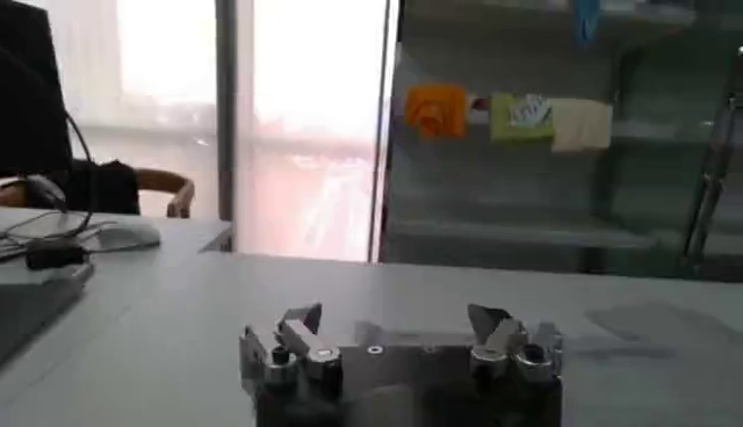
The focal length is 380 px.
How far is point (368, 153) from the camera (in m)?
1.741
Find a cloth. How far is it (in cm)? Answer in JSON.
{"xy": [437, 107], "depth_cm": 113.2}
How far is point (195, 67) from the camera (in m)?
1.697
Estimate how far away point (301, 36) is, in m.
1.651
